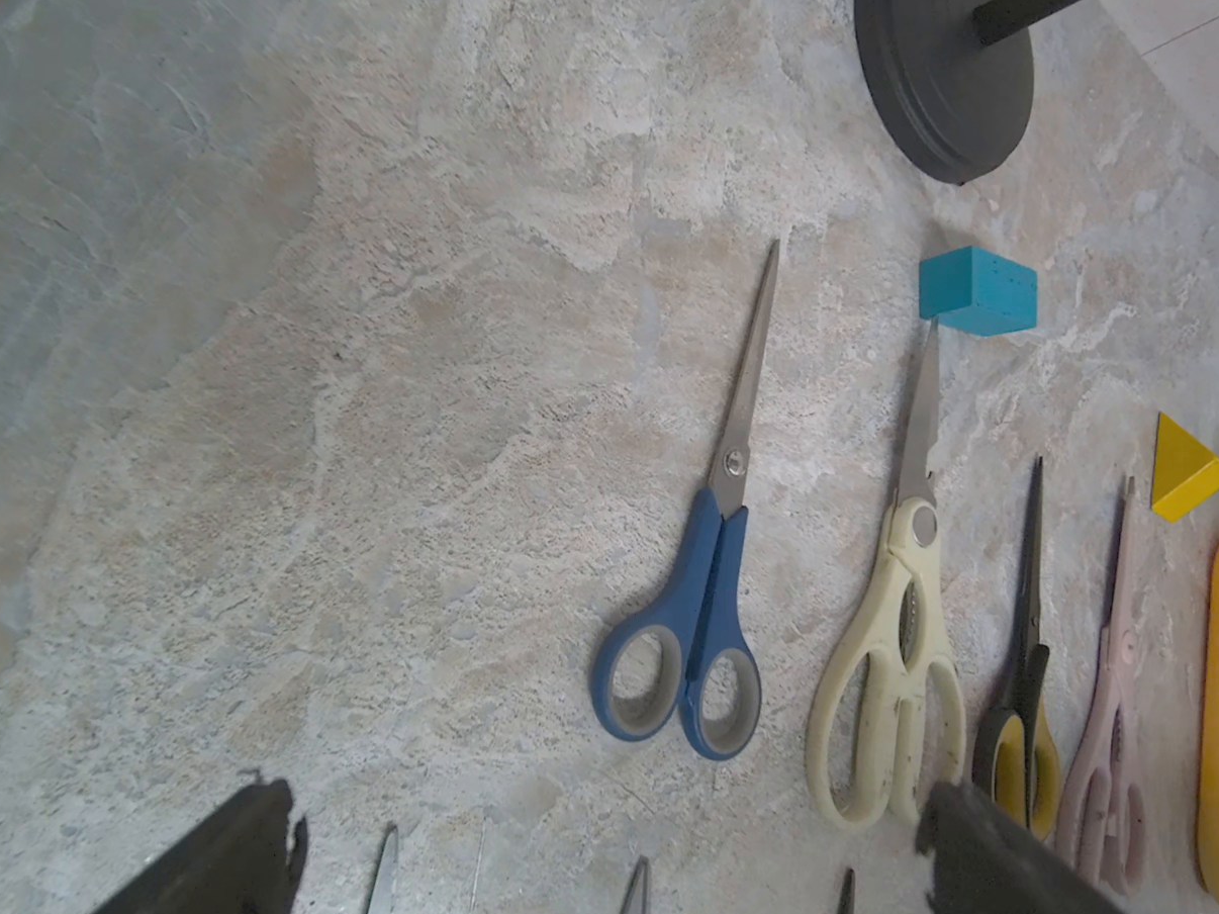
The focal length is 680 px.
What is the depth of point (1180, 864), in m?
0.394
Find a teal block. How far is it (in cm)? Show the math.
Position in the image: (979, 291)
Edges: (920, 291), (1036, 291)
Size in the image = 1036 - 920 = 116 px
Actual size ≈ 5.2 cm
Distance = focal length · actual size / size in the image = 680 · 5.2 / 116 = 30.5 cm
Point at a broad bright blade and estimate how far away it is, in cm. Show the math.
Position in the image: (731, 456)
Edges: (722, 513), (760, 284)
Size in the image = √((760 - 722)² + (513 - 284)²) = 232 px
Actual size ≈ 8.1 cm
Distance = focal length · actual size / size in the image = 680 · 8.1 / 232 = 23.7 cm
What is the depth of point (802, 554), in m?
0.254
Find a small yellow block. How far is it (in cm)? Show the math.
Position in the image: (1189, 473)
Edges: (1151, 503), (1199, 443)
Size in the image = √((1199 - 1151)² + (503 - 443)²) = 77 px
Actual size ≈ 4.3 cm
Distance = focal length · actual size / size in the image = 680 · 4.3 / 77 = 38.0 cm
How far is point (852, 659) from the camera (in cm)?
24.9
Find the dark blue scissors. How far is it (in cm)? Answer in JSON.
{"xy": [689, 616], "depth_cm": 21.5}
